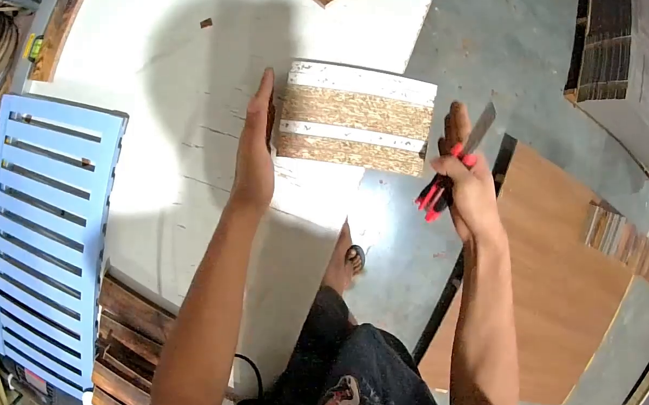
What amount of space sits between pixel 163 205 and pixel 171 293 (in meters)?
0.144

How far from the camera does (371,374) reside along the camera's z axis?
0.488m

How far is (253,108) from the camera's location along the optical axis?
1.062 feet

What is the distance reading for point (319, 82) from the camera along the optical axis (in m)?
0.393

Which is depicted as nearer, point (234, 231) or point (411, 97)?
point (234, 231)

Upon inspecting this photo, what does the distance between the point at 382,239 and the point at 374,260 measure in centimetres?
8.8

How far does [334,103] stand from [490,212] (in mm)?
222

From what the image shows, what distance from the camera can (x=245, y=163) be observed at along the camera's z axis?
1.121 feet

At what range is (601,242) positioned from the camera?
3.607 ft

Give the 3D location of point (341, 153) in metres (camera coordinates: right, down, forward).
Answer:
(0.020, -0.061, 0.406)

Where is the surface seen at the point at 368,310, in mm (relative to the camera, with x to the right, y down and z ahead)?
(180, 439, 1301)

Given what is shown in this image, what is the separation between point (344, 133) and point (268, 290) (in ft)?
0.849

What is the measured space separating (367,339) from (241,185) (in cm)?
39.1

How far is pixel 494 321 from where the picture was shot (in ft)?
1.074

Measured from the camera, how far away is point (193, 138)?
0.459 meters

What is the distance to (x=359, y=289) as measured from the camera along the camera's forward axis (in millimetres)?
1322

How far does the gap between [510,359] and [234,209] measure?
1.167 feet

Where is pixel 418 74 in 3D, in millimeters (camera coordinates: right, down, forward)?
(385, -549, 1290)

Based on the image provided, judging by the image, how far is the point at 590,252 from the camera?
1.105m
